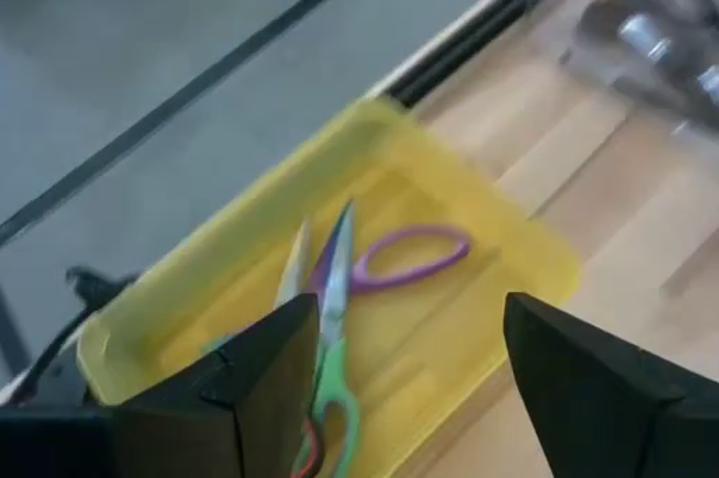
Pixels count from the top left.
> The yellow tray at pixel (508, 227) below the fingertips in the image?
no
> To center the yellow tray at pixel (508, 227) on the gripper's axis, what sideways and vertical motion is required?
right: 0.08 m and down: 0.05 m
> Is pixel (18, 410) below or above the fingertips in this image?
below
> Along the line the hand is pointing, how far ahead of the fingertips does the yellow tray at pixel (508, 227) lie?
approximately 0.19 m
